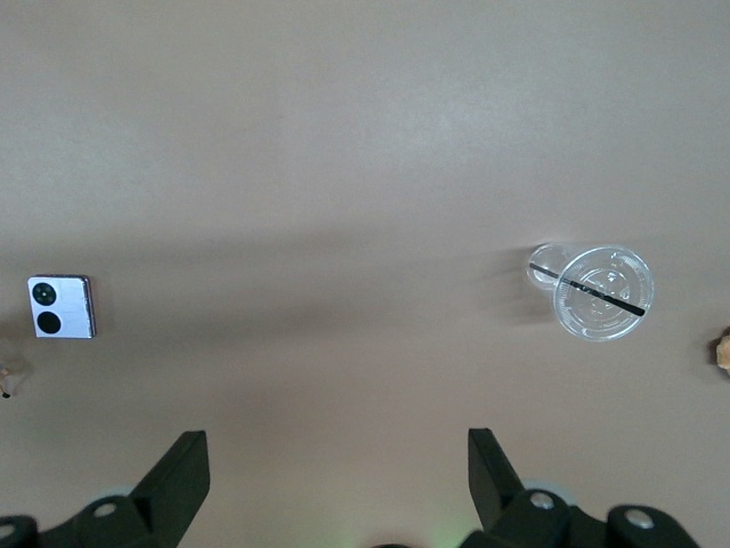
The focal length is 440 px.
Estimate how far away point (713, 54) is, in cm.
50.6
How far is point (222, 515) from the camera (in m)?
0.665
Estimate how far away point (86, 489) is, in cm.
65.9
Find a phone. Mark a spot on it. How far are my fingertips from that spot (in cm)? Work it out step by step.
Where the fingertips would meet: pixel (338, 436), depth ≈ 16.4 cm
Phone: pixel (62, 307), depth ≈ 57.8 cm
Ahead = object depth - fingertip depth = 57.8 - 16.4 = 41.4 cm
Right of the fingertips ≈ -39.3 cm
Down from the fingertips ≈ -1.8 cm
Straight-line distance = √(ahead² + right² + down²) = √(41.4² + (-39.3)² + (-1.8)²) = 57.1 cm
